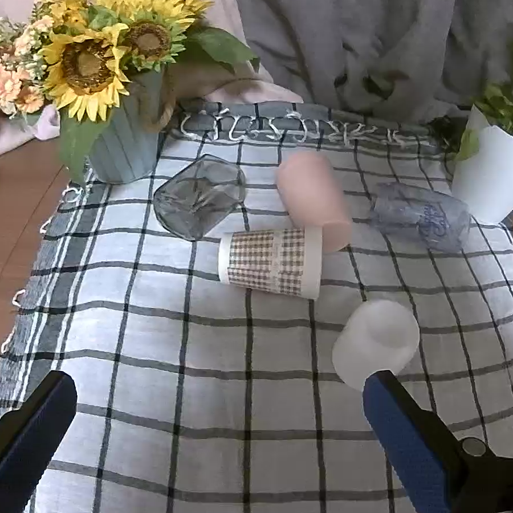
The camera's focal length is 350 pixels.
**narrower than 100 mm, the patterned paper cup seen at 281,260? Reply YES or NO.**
YES

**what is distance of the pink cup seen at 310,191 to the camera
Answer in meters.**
0.358

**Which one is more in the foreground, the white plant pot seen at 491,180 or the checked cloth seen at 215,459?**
checked cloth

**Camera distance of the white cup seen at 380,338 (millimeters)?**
244

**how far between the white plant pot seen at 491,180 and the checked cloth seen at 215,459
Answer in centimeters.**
48.9

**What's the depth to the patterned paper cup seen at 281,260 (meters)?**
0.302

